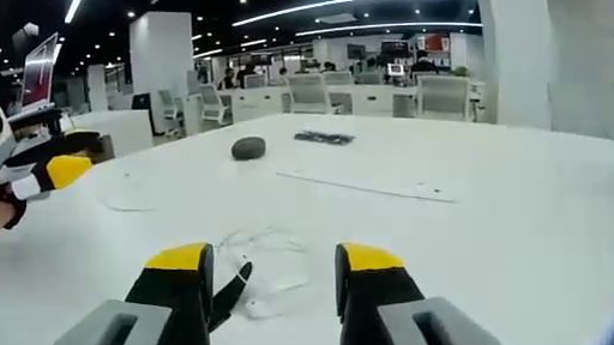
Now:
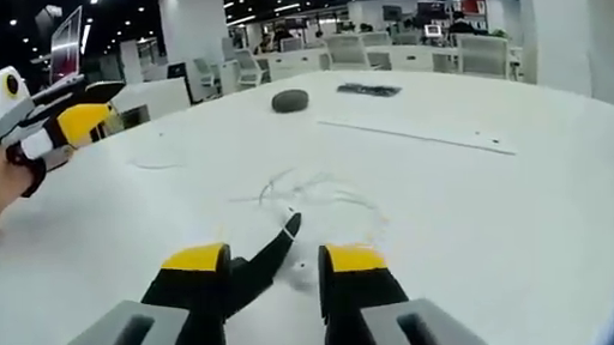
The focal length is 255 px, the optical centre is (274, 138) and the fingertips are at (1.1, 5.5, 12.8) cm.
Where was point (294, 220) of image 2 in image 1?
[246, 267]
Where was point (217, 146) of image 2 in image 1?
[180, 193]
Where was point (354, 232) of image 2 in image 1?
[300, 279]
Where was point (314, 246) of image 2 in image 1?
[262, 288]
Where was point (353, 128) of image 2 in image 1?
[307, 180]
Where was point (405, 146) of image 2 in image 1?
[351, 199]
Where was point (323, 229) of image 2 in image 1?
[270, 276]
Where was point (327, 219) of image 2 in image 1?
[276, 267]
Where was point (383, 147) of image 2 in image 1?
[330, 200]
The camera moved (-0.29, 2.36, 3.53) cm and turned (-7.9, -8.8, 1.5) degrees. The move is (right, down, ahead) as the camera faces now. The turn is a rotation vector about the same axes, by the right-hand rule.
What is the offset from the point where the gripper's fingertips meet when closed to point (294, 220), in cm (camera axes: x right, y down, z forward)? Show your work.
In image 1: (246, 267)
Lens distortion: too large to triangulate
Estimated depth ≈ 16.2 cm
Right of the camera ≈ 1.3 cm
Down from the camera ≈ 5.4 cm
From the fingertips = (right, down, depth) - fingertips = (1.3, 5.4, 16.2) - (1.1, 5.5, 12.8) = (0.2, -0.1, 3.4) cm
If I closed now, would that point be between the fingertips? no
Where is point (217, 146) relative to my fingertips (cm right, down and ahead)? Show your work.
In image 1: (180, 193)
Lens distortion: too large to triangulate
Estimated depth ≈ 36.3 cm
Right of the camera ≈ -8.3 cm
Down from the camera ≈ 1.1 cm
From the fingertips = (right, down, depth) - fingertips = (-8.3, 1.1, 36.3) - (1.1, 5.5, 12.8) = (-9.4, -4.4, 23.5) cm
If I closed now, would that point be between the fingertips? no
